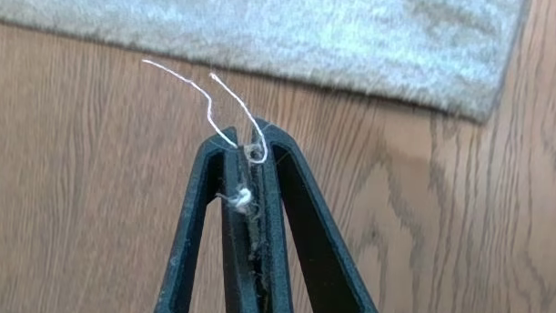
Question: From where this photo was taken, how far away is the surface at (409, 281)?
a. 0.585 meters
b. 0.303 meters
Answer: a

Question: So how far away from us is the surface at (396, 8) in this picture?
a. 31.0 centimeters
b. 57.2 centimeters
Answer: b

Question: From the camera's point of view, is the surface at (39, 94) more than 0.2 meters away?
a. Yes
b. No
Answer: a

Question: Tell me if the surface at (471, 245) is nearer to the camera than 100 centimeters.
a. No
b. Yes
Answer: b

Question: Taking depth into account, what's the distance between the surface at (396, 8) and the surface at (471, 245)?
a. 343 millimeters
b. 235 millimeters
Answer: b

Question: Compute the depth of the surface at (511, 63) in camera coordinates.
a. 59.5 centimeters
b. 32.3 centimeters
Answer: a

